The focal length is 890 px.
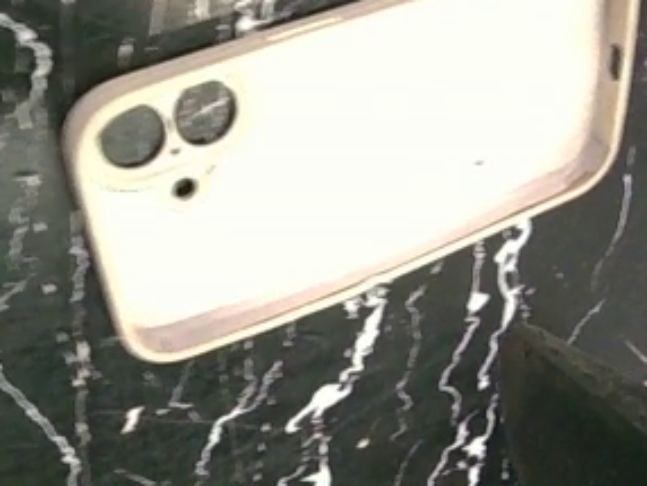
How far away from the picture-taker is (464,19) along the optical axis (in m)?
0.219

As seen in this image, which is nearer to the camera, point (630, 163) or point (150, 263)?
point (150, 263)

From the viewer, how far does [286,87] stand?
207 millimetres

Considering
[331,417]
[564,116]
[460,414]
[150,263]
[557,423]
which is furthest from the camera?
[460,414]

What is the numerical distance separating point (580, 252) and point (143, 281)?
0.503 ft

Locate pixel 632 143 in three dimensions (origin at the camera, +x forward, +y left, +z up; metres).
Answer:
(0.284, -0.096, 0.031)

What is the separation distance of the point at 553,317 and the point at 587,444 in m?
0.199

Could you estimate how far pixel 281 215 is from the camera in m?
0.227

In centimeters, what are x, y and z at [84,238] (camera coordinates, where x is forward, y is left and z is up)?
(20.5, 5.6, 0.1)

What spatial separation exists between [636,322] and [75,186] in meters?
0.226

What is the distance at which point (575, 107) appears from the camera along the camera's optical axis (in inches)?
10.14

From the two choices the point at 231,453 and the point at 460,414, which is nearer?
the point at 231,453

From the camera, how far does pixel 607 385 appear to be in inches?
4.53

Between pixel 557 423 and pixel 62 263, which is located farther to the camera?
pixel 62 263

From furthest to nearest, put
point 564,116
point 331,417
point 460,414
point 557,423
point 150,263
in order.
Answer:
point 460,414, point 331,417, point 564,116, point 150,263, point 557,423

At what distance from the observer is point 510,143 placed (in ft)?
0.827

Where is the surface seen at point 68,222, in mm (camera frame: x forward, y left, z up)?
(201, 59, 5)

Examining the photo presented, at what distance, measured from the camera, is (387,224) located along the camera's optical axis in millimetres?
247

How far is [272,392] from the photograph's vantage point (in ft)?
0.860

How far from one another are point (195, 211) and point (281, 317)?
41mm

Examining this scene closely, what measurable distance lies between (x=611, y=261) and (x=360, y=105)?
0.435 ft

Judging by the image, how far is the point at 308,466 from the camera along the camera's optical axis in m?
0.288

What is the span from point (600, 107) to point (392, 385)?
4.14 inches
